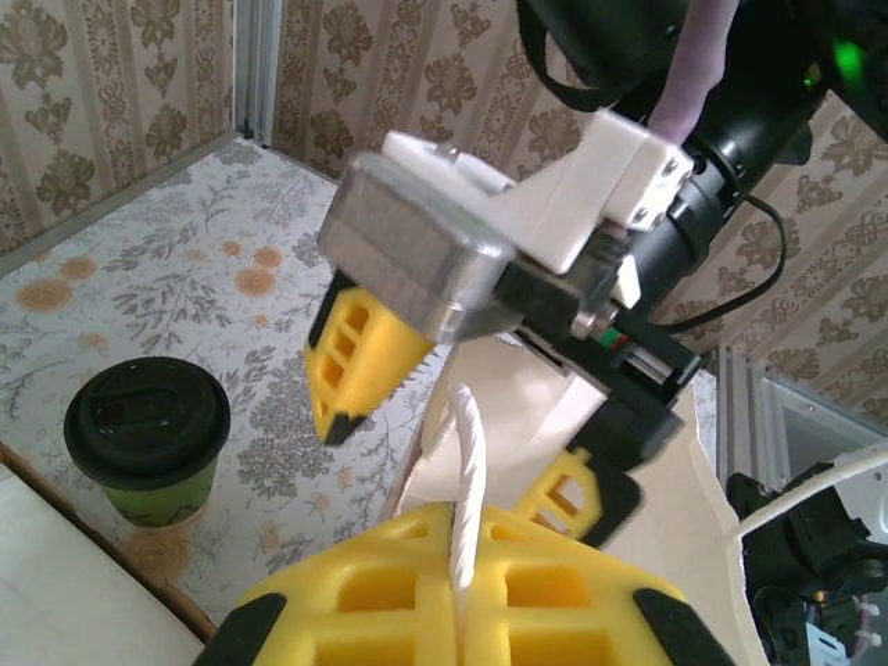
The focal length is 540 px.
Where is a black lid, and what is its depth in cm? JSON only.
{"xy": [146, 423], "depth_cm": 31.0}
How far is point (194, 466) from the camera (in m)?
0.317
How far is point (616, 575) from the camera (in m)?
0.067
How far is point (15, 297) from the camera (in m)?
0.470
